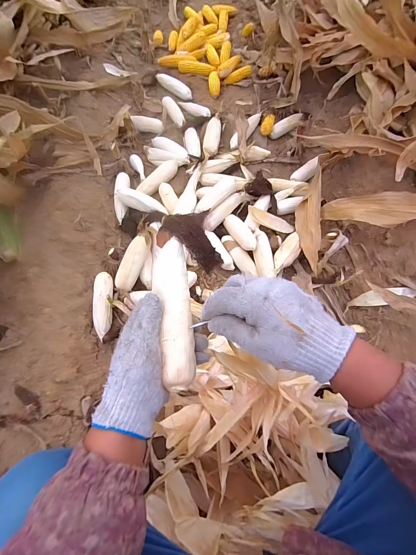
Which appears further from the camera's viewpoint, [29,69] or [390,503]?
[29,69]

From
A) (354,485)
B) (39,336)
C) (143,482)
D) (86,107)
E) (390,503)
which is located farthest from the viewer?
(86,107)

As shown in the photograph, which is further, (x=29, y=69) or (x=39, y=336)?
(x=29, y=69)

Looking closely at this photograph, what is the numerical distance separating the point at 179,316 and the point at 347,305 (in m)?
0.746

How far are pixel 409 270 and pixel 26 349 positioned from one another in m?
1.148

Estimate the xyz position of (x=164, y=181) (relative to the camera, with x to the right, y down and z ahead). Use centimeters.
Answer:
(-15.8, -35.1, 102.1)

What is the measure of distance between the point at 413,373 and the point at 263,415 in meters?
0.374

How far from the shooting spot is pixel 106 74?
4.220ft

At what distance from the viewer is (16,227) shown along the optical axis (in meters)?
0.985

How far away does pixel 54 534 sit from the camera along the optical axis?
23.5 centimetres

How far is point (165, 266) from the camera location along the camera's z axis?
1.177 feet

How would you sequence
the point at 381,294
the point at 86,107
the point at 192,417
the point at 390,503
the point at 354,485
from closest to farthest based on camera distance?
the point at 390,503 < the point at 354,485 < the point at 192,417 < the point at 381,294 < the point at 86,107

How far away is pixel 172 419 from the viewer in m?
0.599

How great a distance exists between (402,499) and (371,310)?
639mm

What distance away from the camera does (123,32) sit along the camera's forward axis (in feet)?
4.631

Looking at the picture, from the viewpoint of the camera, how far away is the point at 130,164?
1096 millimetres

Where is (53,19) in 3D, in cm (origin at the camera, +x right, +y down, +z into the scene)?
(-80.2, -134.2, 144.7)

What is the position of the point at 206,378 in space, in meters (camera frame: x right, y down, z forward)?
(-0.004, 0.248, 0.682)

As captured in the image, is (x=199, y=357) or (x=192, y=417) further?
(x=192, y=417)

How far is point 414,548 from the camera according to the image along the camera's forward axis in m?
0.289

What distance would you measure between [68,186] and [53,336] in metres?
0.550

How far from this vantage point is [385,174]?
1022mm

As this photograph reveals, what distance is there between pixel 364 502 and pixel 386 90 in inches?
48.89
